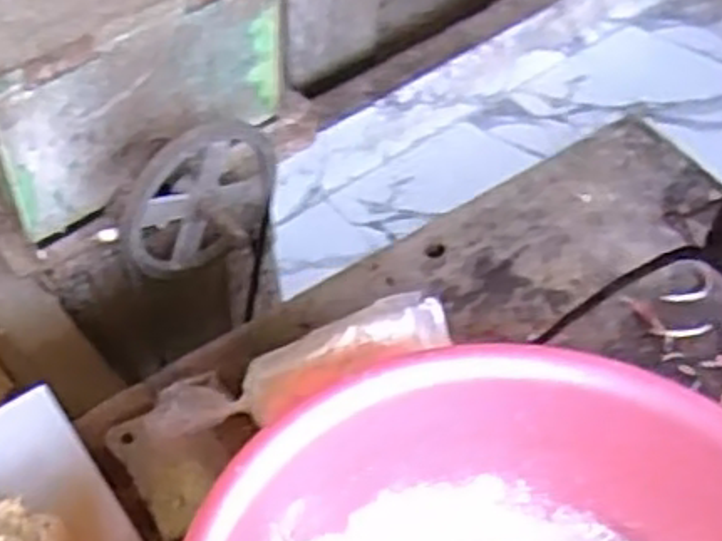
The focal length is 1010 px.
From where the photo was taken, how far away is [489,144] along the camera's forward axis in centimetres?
218.0

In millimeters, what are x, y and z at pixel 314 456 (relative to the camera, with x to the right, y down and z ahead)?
(-33, 125, 669)

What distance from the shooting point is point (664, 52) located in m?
2.433

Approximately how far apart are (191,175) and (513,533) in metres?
0.562

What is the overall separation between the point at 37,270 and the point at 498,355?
61.1 cm

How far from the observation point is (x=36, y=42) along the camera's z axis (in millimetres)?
966

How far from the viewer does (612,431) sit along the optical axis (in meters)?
0.720

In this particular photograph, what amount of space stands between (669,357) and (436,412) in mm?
245

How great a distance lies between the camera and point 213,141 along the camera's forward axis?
1.090m

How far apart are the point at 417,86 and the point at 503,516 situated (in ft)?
4.695

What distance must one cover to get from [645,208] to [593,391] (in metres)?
0.293

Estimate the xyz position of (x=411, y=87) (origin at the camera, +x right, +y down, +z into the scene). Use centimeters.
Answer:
(8.7, -35.1, 206.6)

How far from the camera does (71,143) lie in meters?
1.061

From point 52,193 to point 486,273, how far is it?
48.8 centimetres

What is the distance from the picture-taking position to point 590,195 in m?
0.963

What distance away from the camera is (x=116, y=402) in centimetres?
80.3

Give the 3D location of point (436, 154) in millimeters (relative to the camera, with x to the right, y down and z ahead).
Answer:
(143, -229, 2147)

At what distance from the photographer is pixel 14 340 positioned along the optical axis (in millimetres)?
1104
